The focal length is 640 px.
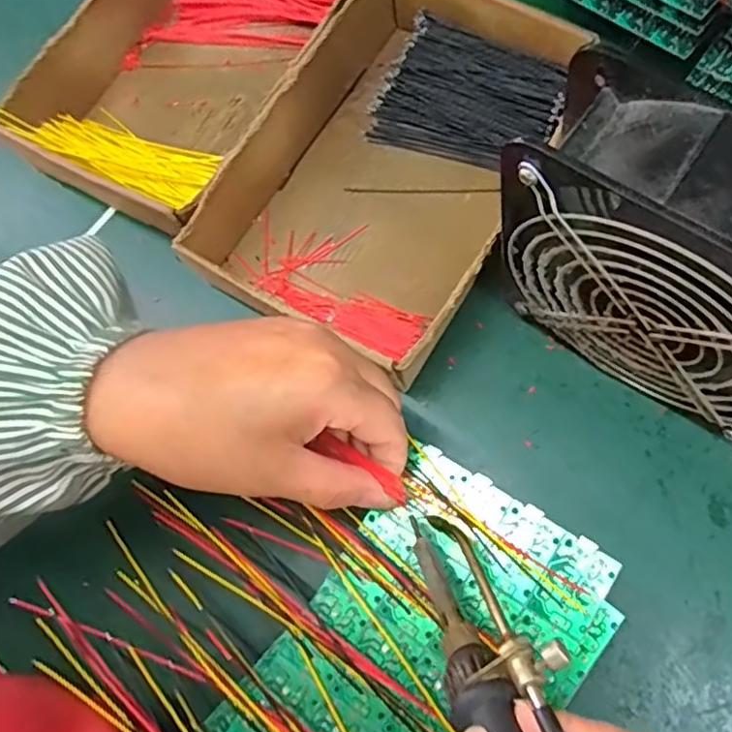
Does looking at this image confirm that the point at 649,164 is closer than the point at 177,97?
Yes

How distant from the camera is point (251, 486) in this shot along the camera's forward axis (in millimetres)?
247

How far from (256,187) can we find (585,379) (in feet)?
0.731

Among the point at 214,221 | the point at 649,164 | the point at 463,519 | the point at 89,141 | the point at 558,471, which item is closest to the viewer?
the point at 649,164

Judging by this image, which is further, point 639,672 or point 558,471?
point 558,471

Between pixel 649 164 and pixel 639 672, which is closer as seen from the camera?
pixel 649 164

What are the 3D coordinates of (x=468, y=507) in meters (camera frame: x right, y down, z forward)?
(0.045, 0.061, 0.273)

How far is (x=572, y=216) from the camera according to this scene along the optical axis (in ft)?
0.742

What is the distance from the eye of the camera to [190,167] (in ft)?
1.380

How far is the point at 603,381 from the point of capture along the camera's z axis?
33.2 centimetres

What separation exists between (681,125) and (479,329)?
6.51 inches

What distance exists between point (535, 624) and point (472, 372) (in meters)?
0.141

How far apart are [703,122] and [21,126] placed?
1.287 feet

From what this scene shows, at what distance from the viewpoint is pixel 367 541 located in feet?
0.920

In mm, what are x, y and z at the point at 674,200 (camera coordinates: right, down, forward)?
(100, -54, 196)

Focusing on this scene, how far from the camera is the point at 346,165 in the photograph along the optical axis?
40.6cm

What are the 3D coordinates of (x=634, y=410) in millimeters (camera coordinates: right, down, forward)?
(143, 24, 324)

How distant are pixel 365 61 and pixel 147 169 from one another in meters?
0.155

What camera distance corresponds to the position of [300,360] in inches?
9.20

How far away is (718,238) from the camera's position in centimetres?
19.0

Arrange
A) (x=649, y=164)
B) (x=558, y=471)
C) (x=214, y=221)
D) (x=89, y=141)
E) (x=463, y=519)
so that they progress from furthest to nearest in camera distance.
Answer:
1. (x=89, y=141)
2. (x=214, y=221)
3. (x=558, y=471)
4. (x=463, y=519)
5. (x=649, y=164)

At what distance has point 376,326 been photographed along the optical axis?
36.1cm

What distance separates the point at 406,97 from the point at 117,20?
20.3 centimetres
